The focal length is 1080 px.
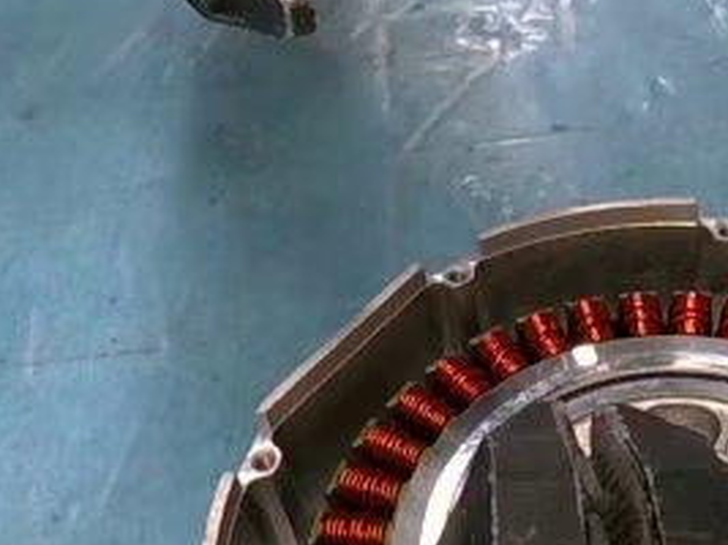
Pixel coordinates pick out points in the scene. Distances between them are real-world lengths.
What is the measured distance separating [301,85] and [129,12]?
0.065 metres

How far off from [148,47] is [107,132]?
1.41 inches

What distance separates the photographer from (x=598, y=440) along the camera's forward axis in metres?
0.093

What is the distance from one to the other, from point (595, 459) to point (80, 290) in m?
0.132

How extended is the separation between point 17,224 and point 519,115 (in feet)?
0.342

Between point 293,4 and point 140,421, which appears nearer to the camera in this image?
point 293,4

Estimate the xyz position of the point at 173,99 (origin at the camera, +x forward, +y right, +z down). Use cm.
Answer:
(24.7, -4.2, -3.9)

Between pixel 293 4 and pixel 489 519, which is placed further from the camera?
pixel 293 4

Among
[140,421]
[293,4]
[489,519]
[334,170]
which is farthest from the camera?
[334,170]

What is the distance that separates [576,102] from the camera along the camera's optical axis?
0.744 feet

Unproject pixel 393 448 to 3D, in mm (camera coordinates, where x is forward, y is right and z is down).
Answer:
(120, 3, 20)

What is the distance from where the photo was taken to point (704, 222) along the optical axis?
130 mm

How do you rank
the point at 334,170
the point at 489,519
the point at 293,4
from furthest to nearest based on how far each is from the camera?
the point at 334,170 → the point at 293,4 → the point at 489,519

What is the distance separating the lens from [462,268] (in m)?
0.131

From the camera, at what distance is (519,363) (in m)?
0.125

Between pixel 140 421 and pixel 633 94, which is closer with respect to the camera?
pixel 140 421

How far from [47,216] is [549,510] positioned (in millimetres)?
167

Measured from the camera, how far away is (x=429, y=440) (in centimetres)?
12.1

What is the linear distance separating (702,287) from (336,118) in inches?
4.57

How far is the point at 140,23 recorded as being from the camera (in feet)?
0.910

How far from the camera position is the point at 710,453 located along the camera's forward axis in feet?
0.275

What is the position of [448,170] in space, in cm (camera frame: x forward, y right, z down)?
(21.4, 1.7, -2.0)

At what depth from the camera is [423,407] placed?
4.82 inches
